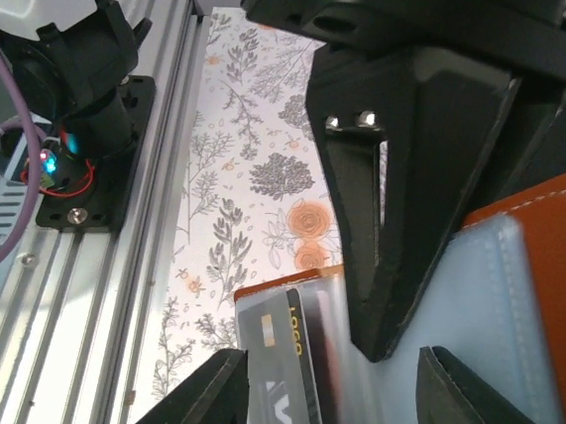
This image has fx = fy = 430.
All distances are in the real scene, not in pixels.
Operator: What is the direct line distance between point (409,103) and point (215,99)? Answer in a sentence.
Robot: Taking depth into account, point (409,103) and point (215,99) are 441mm apart.
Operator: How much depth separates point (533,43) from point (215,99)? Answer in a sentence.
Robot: The distance from the camera to point (215,99) minus the distance to point (533,43) comes out to 419mm.
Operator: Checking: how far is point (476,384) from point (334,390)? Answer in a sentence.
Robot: A straight line from point (476,384) to point (334,390) would be 66mm long.
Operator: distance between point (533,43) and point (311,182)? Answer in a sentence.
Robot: In the real scene, point (533,43) and point (311,182) are separated by 352mm, point to point.
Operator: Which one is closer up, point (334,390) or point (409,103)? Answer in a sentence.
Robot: Of point (334,390) and point (409,103), the one in front from the camera's view is point (409,103).
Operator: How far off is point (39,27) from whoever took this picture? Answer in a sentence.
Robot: The estimated depth of point (39,27) from the camera is 295mm.
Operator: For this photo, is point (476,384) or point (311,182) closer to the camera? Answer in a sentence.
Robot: Comparing point (476,384) with point (311,182), the nearer to the camera is point (476,384).
